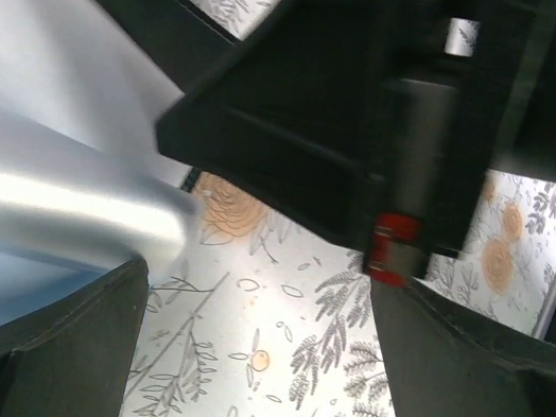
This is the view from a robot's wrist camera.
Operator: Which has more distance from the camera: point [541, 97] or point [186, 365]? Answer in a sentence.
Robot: Between point [186, 365] and point [541, 97], the more distant from the lens is point [186, 365].
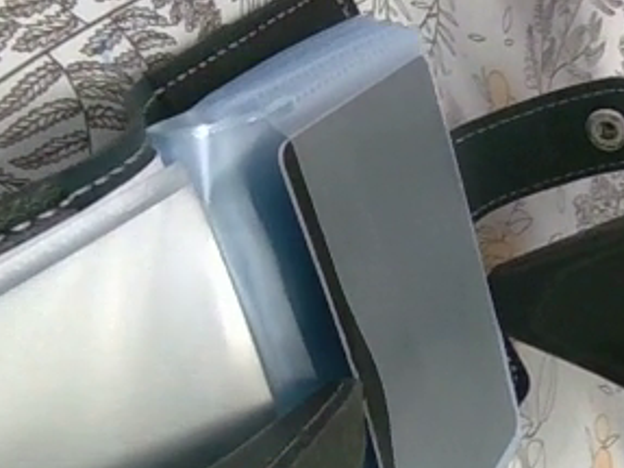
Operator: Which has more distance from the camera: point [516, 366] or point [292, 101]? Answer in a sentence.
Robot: Between point [292, 101] and point [516, 366], the more distant from the lens is point [516, 366].
